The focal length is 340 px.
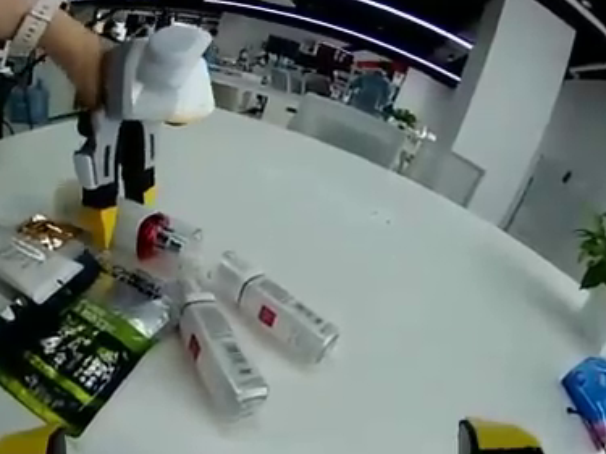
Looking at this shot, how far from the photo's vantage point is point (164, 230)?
282mm

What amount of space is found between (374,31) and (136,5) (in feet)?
12.902

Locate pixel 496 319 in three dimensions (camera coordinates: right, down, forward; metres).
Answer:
(0.300, 0.126, 0.446)

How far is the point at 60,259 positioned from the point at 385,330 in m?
0.310

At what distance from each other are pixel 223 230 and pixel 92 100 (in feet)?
0.706

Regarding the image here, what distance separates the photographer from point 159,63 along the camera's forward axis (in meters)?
0.191

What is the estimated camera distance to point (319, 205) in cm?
56.3

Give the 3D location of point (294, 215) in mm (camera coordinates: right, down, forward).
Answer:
(-12, -16, 494)

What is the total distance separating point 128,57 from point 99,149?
0.078 m

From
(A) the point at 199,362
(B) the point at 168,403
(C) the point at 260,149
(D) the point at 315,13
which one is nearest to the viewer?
(B) the point at 168,403

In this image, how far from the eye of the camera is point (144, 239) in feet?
0.912

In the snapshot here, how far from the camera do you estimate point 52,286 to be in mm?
205

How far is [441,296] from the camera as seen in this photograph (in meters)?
0.436

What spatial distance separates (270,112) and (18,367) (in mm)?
2443

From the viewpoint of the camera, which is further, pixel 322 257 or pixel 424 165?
pixel 424 165

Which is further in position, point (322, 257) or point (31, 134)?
point (31, 134)

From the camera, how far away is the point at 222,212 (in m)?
0.425

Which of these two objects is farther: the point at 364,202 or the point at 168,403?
the point at 364,202

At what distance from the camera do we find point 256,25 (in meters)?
5.037

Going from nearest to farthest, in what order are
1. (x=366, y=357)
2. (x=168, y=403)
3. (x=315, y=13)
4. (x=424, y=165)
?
(x=168, y=403)
(x=366, y=357)
(x=424, y=165)
(x=315, y=13)

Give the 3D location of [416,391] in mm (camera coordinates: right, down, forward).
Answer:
(102, 137, 257)

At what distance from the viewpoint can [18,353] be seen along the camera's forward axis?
0.150 meters

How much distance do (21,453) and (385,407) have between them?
0.791ft
